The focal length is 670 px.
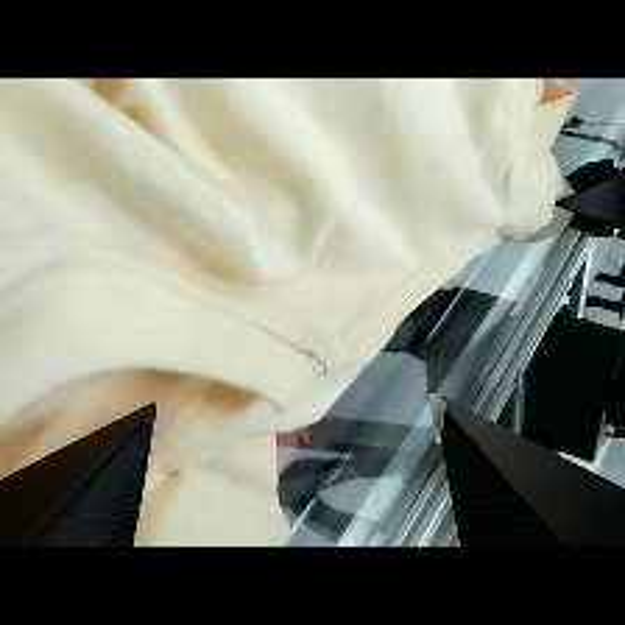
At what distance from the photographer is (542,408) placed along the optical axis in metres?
0.664

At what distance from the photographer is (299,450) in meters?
0.362

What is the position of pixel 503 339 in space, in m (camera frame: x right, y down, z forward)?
(0.192, 0.014, 0.606)

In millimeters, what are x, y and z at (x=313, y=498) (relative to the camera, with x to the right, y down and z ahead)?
(13, 101, 388)

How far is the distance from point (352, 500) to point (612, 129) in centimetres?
56.4

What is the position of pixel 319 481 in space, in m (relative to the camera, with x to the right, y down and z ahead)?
(0.016, 0.092, 0.389)

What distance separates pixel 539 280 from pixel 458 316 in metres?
0.215

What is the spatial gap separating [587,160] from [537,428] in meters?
0.282

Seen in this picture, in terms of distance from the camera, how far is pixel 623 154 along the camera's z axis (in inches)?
31.58

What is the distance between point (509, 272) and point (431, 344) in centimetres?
13.4

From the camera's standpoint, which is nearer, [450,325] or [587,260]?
[450,325]

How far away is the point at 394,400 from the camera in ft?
1.479

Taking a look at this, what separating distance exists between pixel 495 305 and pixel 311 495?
265mm

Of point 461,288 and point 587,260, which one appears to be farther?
point 587,260

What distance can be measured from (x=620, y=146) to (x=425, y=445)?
0.504 metres

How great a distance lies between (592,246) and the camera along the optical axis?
773mm

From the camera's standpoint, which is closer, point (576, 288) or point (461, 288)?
point (461, 288)

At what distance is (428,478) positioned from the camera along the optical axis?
1.759 feet

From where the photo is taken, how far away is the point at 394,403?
0.452m

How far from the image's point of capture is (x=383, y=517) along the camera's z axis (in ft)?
1.557

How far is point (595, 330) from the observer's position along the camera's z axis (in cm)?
64.3
